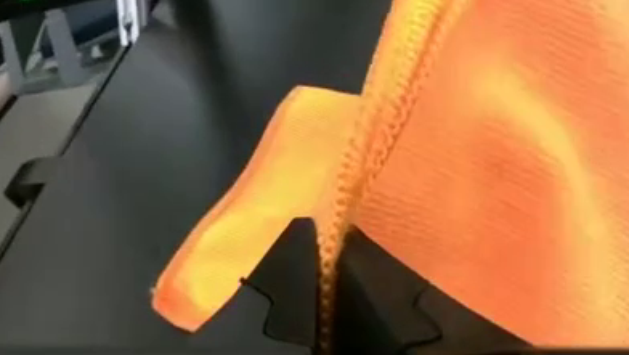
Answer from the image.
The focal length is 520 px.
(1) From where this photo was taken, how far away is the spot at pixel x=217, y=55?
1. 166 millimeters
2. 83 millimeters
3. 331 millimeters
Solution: 3.
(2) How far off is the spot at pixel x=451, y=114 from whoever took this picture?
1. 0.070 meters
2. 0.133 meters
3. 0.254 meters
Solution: 2.
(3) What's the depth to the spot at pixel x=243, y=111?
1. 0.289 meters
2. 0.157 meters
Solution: 1.
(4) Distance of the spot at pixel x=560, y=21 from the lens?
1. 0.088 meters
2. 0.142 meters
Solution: 2.
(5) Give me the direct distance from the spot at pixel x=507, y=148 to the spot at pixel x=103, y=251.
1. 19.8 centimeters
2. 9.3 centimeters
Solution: 1.
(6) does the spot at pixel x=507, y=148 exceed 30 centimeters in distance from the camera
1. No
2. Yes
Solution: 1.
